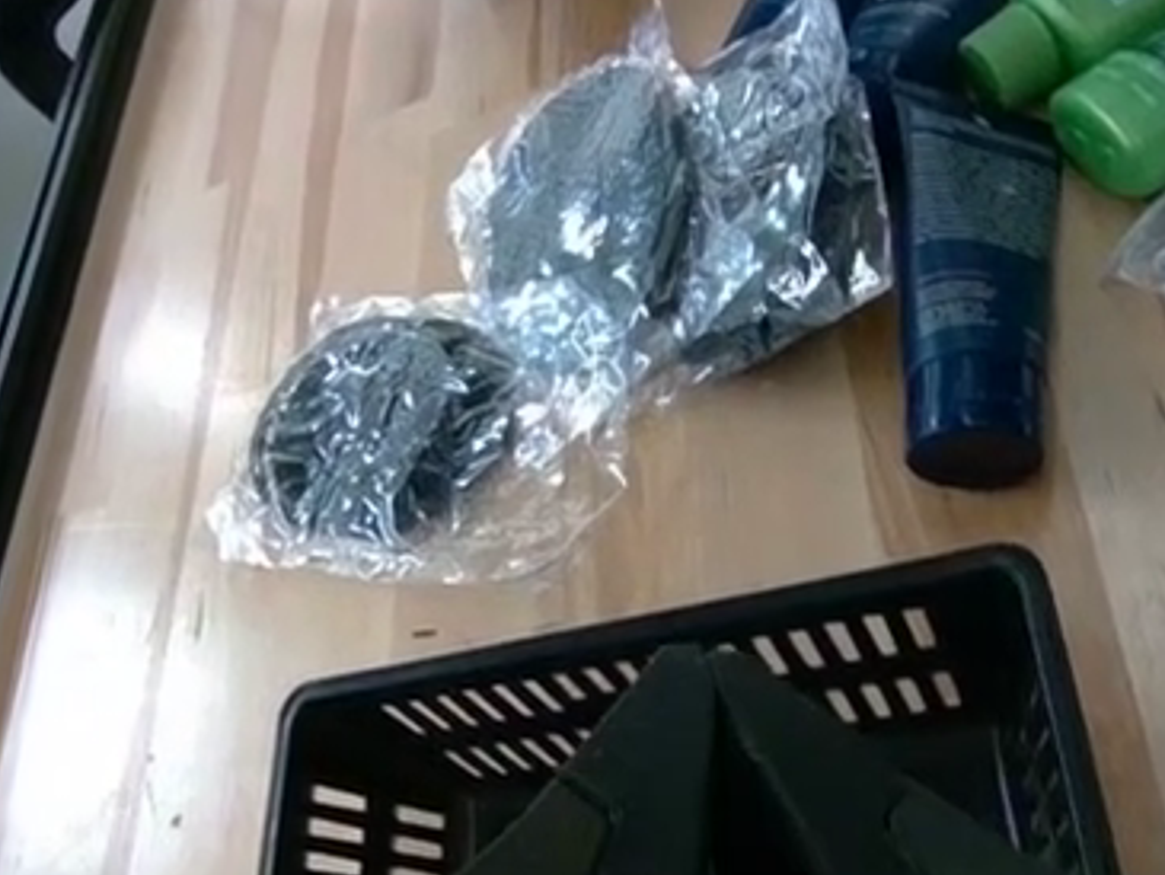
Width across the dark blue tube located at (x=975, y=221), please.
0.033m
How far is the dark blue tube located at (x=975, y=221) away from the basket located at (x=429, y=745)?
0.169m
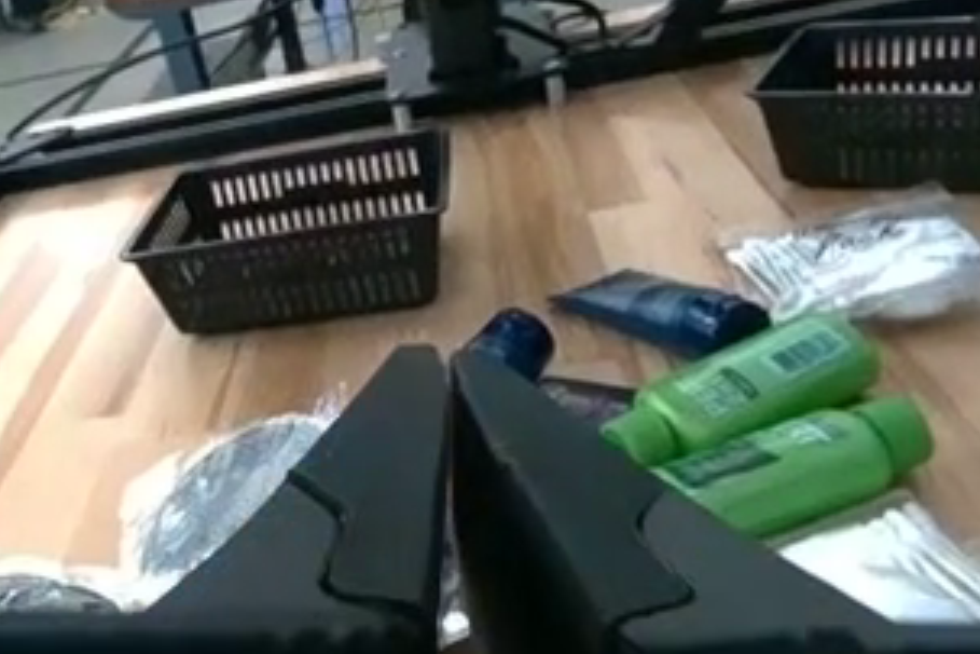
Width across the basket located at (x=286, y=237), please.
0.146m
